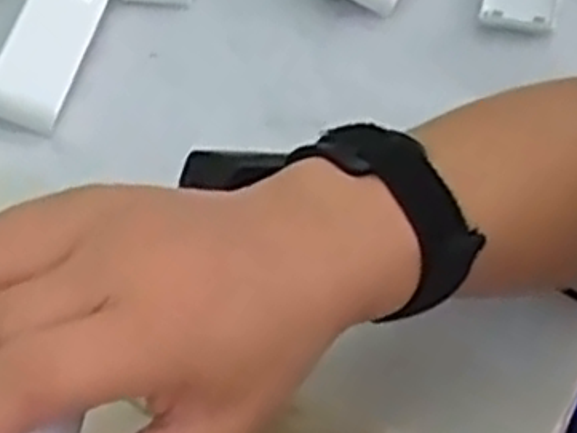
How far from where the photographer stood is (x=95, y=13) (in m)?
0.514

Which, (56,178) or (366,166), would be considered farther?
(56,178)

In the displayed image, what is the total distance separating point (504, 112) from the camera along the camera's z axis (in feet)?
1.229

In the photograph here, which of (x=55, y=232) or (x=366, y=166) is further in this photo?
(x=366, y=166)

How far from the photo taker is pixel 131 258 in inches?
10.00

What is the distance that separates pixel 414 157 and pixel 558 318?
15.2 cm

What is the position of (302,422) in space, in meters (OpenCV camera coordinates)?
(0.005, 0.083, 0.409)

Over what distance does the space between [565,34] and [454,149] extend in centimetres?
22.0

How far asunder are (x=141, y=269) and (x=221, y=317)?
0.024 meters

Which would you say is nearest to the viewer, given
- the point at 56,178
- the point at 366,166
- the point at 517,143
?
the point at 366,166

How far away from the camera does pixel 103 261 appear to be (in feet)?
0.822

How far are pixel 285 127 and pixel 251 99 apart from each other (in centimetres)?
2.4

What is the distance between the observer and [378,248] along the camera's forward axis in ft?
1.005

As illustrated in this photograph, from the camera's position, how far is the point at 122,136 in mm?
495

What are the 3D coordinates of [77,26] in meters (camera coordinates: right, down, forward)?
(-0.109, -0.098, 0.505)

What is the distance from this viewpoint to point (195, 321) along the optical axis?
0.251 metres

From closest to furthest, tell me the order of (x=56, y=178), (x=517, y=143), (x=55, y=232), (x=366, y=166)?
(x=55, y=232)
(x=366, y=166)
(x=517, y=143)
(x=56, y=178)

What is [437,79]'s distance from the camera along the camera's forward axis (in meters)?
0.528

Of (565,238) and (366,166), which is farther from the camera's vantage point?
(565,238)

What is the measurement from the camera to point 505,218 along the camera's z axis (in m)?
0.379

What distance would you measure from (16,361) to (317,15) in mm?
344

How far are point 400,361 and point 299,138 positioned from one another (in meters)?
0.134

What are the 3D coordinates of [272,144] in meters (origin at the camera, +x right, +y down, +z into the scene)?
(-0.008, -0.037, 0.506)
